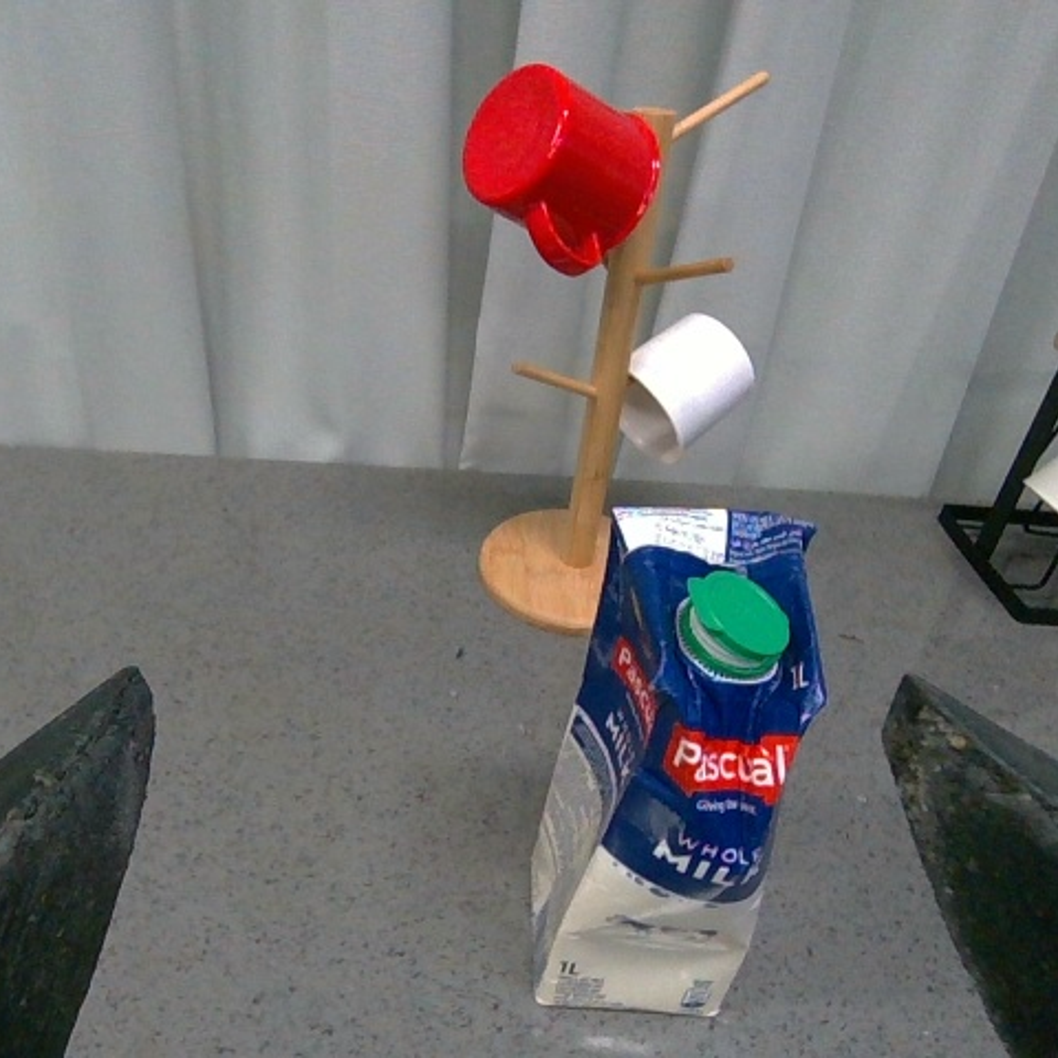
[request] Could you tell me the width of the cup @ (560, 164)? Use m. Return JSON.
[reply] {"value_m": 0.065}
[request] Estimate the actual length of the cup @ (560, 164). Use m. Return JSON.
[reply] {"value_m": 0.092}
